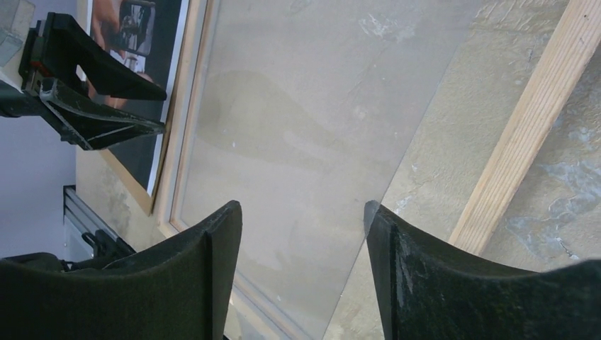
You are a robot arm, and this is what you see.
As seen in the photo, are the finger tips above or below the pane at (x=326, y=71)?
below
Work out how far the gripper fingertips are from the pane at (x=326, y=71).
14.4 centimeters
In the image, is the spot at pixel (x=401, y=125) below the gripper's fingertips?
no
